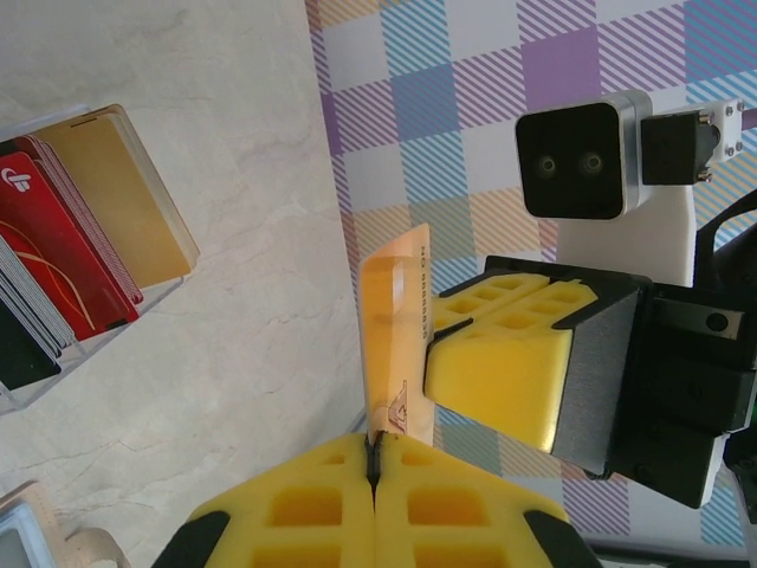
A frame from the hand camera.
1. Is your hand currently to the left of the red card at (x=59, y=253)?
No.
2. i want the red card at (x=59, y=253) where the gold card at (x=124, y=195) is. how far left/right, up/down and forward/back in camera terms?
Right 2.0 centimeters; up 3.0 centimeters; forward 1.9 centimeters.
